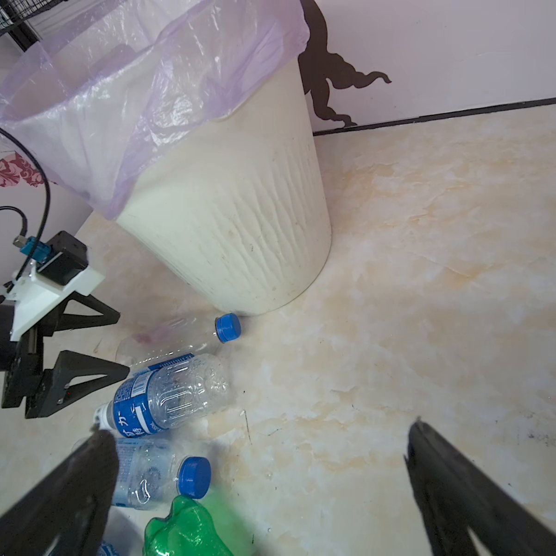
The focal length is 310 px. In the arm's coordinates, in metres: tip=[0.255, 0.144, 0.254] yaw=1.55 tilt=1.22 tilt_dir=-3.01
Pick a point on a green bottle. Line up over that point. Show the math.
Green bottle: pixel (182, 533)
Spot straight below the gripper: (365, 513)
Gap right in the image ≈ -0.156 m
Gap up in the image ≈ -0.010 m
Image right, in the arm's axes = (cos(yaw), sin(yaw)) = (cos(1.55), sin(1.55)) = (0.021, 1.000)
Image up, in the arm's axes = (-sin(yaw), cos(yaw)) = (-1.000, 0.021)
Move = gap right × image right + gap up × image up = -0.156 × (0.021, 1.000) + (-0.010) × (-1.000, 0.021) = (0.007, -0.156) m
New position = tip + move = (0.255, 0.144) + (0.007, -0.156) = (0.262, -0.012) m
Distance to move = √(0.007² + (-0.156)²) = 0.156 m
Lined up to begin with (within 0.02 m)? 0.156 ≥ 0.02, so no
